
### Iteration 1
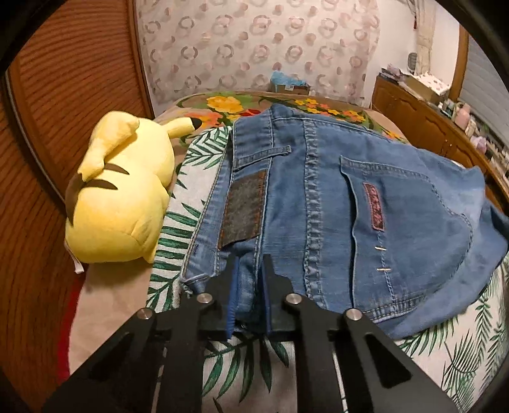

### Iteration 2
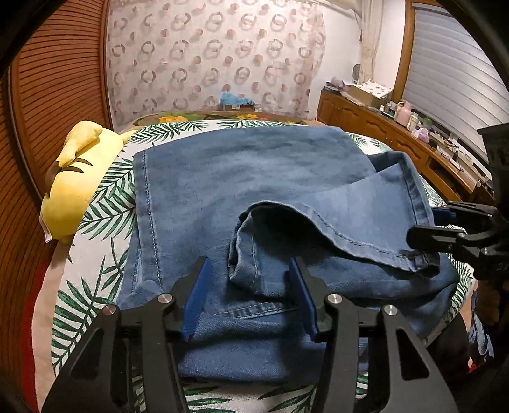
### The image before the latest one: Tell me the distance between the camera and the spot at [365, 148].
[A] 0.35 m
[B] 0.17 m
[B] 0.17 m

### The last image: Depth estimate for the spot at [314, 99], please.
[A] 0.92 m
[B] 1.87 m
[B] 1.87 m

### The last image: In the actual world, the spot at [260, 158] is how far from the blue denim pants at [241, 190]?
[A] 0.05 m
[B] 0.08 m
[A] 0.05 m

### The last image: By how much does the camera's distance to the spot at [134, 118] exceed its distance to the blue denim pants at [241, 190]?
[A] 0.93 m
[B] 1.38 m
[B] 1.38 m

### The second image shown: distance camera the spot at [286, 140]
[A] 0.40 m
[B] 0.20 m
[B] 0.20 m

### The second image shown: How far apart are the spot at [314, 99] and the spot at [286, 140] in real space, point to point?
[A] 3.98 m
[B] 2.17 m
[B] 2.17 m

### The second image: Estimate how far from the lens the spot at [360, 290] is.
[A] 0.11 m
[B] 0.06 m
[A] 0.11 m

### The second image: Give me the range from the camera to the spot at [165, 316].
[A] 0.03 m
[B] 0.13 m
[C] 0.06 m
[C] 0.06 m

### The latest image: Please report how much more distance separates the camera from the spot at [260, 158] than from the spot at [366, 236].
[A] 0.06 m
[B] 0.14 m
[A] 0.06 m

